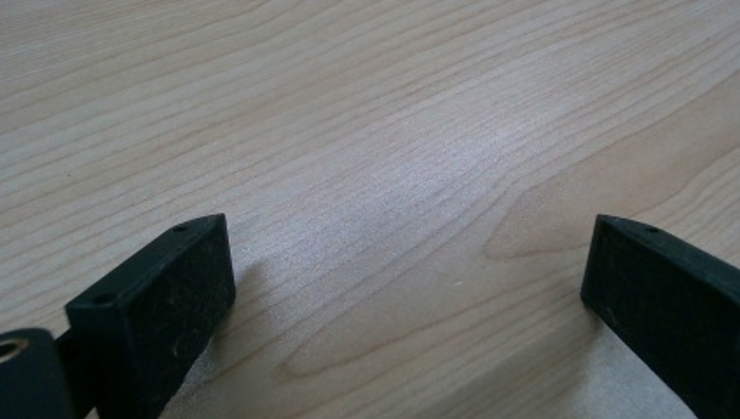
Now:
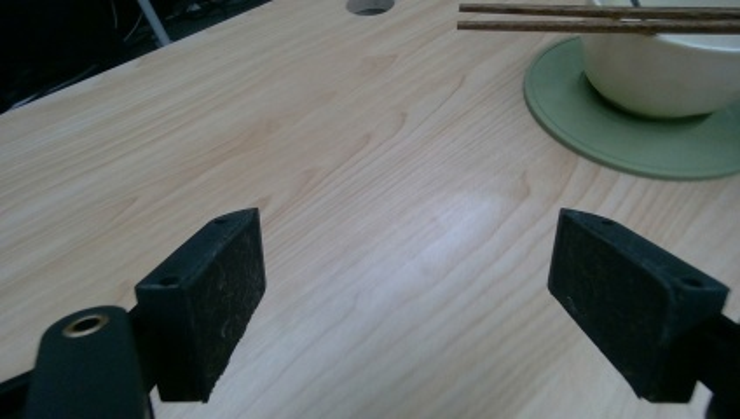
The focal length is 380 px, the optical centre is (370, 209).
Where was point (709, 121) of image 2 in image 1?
out of view
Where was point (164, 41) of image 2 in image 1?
out of view
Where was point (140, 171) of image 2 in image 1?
out of view
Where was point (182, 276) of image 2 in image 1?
on the gripper
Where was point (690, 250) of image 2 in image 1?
out of view
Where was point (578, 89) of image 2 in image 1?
out of view
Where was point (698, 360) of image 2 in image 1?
on the gripper
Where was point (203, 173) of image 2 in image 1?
out of view
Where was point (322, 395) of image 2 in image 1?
out of view
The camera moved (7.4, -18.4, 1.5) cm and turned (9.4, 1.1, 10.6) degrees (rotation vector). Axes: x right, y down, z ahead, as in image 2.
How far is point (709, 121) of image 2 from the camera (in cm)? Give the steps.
In image 1: out of view, so can't triangulate
Estimated depth ~ 24.6 cm
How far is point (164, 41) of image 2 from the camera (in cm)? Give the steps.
In image 1: out of view, so can't triangulate
Estimated depth ~ 157.3 cm
